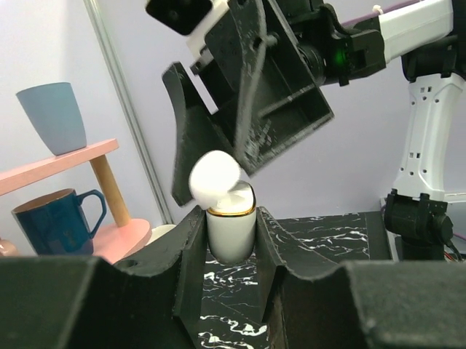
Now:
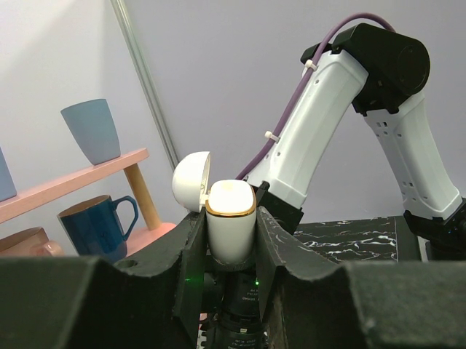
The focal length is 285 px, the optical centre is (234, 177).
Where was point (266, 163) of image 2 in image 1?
moved
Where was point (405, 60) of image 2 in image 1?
moved
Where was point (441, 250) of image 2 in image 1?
[412, 244]
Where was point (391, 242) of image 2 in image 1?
[362, 237]
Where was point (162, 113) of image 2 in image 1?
[132, 103]
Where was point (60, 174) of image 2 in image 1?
[15, 164]
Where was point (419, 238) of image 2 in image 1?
[388, 233]
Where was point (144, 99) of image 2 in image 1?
[113, 87]
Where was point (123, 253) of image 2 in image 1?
[89, 251]
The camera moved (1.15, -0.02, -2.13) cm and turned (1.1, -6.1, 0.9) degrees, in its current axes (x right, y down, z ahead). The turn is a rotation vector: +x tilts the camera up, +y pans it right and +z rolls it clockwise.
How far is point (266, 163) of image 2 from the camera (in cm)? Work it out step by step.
In image 1: it moved, so can't triangulate
Depth by eye ≈ 32.0 cm
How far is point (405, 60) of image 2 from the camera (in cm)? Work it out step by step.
In image 1: it moved, so can't triangulate
Depth by eye ≈ 31.9 cm
